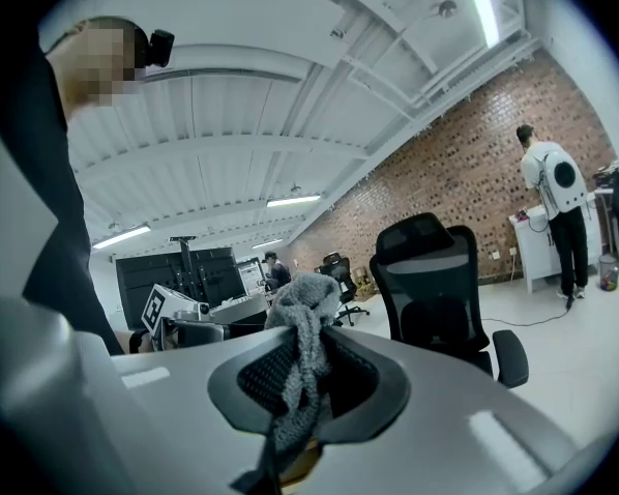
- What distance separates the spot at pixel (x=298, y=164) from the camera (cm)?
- 255.9 centimetres
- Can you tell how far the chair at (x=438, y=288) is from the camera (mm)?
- 557 millimetres
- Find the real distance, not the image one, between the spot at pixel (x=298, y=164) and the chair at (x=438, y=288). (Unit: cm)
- 269.8 centimetres
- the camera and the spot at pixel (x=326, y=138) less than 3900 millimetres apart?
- yes
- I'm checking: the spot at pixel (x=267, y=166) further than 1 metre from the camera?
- yes
